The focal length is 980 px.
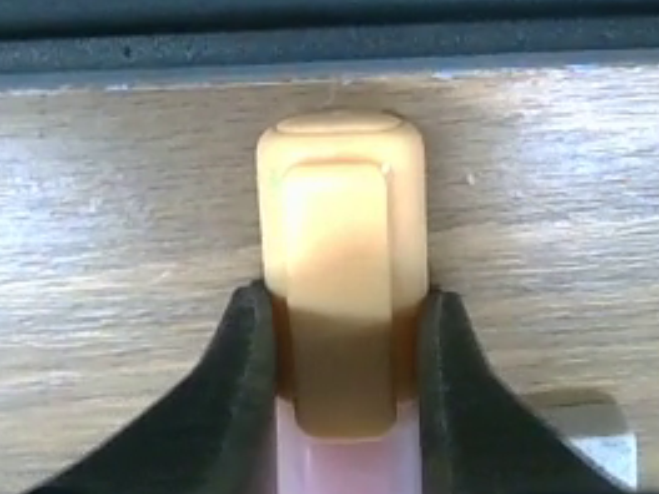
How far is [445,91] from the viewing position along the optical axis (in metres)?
0.143

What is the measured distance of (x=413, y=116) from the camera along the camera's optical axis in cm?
14.5

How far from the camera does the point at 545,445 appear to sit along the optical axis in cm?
8.7

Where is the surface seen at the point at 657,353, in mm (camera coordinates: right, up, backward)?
(52, -17, -154)

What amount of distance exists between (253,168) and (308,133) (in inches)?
0.69

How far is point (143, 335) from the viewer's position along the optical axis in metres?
0.158

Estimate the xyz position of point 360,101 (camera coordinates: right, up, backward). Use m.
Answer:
(0.005, 0.022, -0.144)

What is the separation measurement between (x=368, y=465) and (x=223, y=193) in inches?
1.80

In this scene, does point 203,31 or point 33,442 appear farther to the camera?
point 33,442

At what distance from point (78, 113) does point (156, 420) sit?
0.065 m

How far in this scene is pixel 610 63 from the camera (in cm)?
14.1

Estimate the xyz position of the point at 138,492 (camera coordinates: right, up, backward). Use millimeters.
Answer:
(-15, -19, -78)

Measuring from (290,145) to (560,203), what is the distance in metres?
0.043

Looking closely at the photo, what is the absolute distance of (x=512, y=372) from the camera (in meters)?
0.157

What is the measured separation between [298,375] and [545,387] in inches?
2.16

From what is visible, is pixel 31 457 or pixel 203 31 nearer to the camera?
pixel 203 31

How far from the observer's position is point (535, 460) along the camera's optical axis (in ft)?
0.274

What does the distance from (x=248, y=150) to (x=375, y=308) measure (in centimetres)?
3.2

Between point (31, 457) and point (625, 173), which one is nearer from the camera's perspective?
point (625, 173)

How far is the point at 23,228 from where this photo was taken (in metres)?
0.154

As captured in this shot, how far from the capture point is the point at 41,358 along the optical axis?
0.161 m
